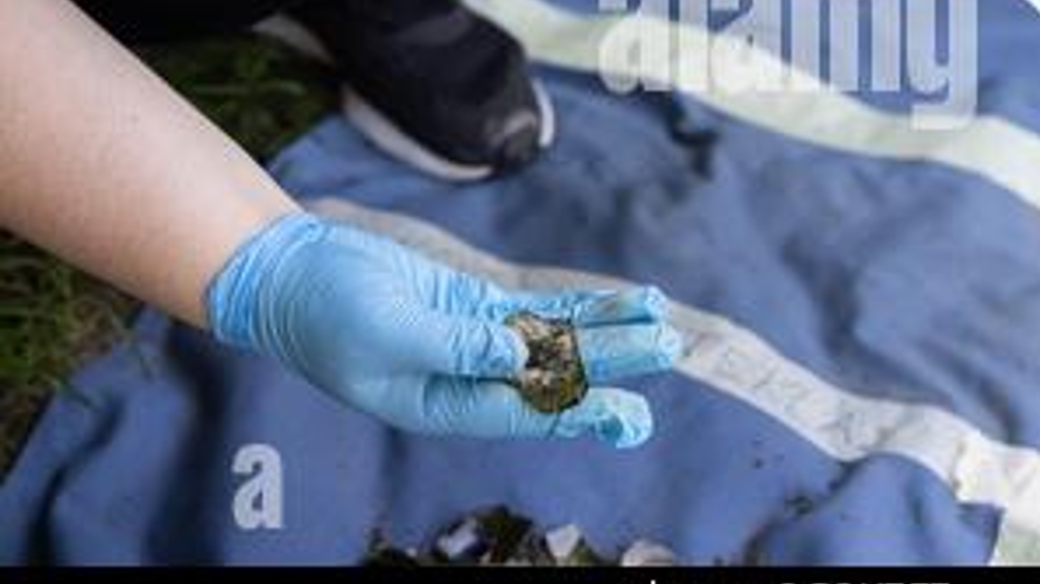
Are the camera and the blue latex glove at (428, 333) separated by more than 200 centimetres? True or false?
false
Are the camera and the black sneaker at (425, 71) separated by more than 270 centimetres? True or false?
false
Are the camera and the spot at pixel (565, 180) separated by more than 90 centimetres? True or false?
true
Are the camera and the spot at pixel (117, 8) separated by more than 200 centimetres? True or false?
false
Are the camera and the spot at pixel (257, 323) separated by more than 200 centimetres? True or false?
false
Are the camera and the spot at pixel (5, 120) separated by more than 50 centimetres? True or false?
true
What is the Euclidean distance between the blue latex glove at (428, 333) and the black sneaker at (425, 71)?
35.9 centimetres
